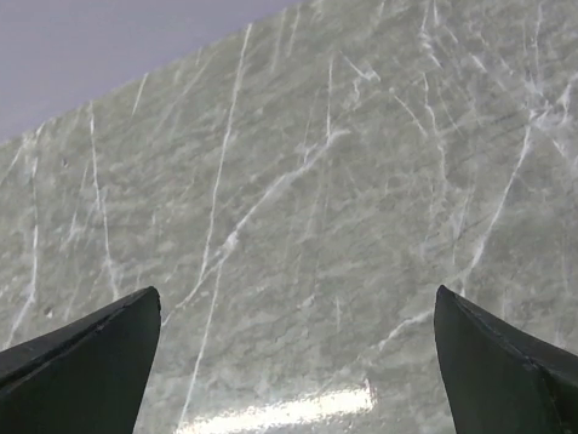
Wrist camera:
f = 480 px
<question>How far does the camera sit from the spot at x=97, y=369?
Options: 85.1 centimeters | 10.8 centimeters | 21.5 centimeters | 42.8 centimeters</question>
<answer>10.8 centimeters</answer>
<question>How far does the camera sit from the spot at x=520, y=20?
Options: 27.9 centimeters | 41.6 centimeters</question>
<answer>41.6 centimeters</answer>
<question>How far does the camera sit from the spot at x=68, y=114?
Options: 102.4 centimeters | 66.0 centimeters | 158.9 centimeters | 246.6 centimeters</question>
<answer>66.0 centimeters</answer>
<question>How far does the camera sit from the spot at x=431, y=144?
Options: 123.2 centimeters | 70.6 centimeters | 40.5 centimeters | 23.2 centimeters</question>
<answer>40.5 centimeters</answer>
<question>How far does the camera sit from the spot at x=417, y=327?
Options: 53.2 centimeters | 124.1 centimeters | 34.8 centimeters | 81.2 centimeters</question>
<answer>34.8 centimeters</answer>
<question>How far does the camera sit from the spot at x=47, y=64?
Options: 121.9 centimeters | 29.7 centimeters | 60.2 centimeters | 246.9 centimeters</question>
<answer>60.2 centimeters</answer>
